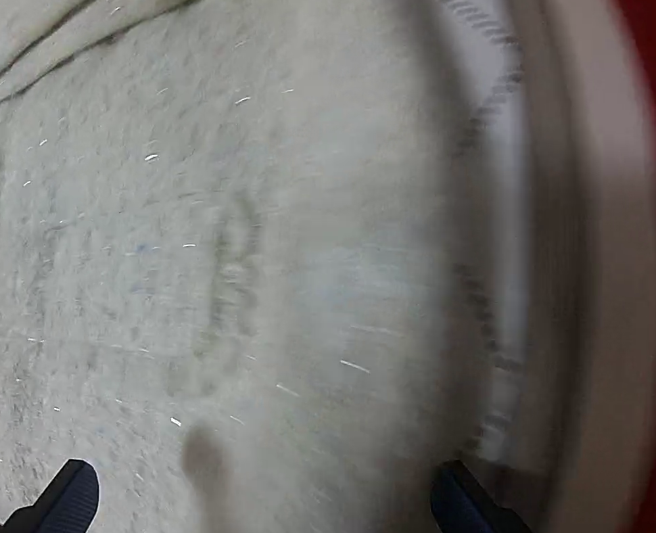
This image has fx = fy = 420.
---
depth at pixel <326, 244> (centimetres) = 13
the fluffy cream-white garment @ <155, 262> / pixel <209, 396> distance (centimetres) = 6
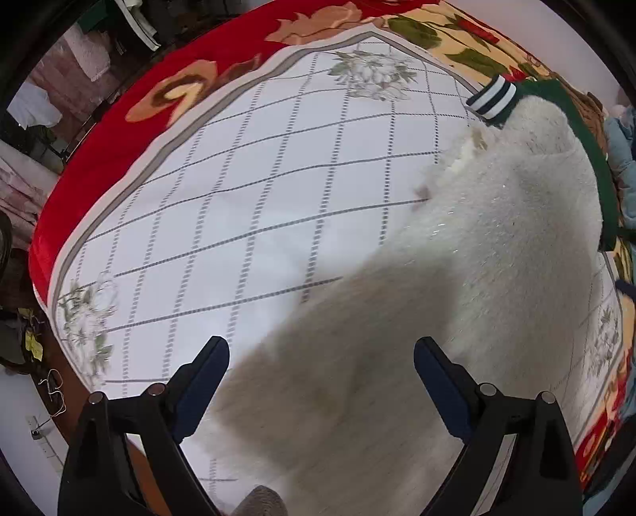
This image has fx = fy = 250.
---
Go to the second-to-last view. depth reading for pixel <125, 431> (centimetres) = 15
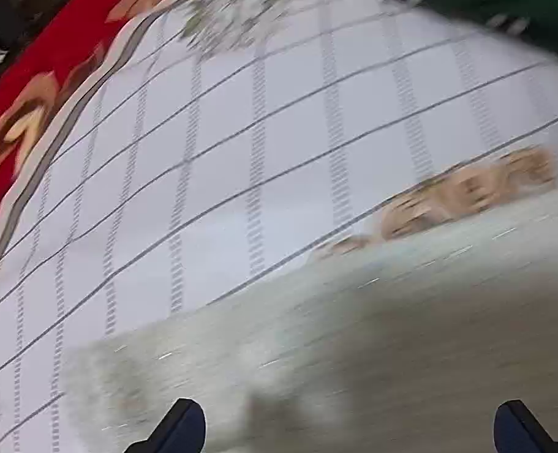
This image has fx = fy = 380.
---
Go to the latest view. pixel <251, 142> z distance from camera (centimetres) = 27
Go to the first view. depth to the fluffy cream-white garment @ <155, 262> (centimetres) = 16
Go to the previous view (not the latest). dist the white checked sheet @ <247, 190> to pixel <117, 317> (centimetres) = 19
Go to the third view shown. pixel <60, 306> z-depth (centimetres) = 26
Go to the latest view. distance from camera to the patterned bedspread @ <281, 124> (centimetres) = 27
